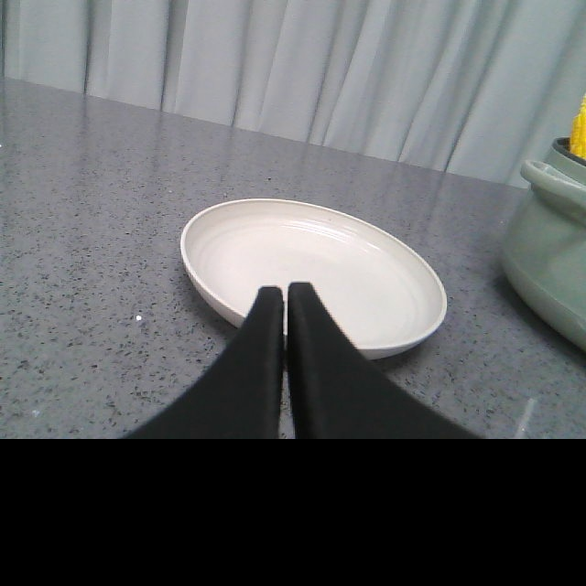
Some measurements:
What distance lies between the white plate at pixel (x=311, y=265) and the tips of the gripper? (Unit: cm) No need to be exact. Approximately 25 centimeters
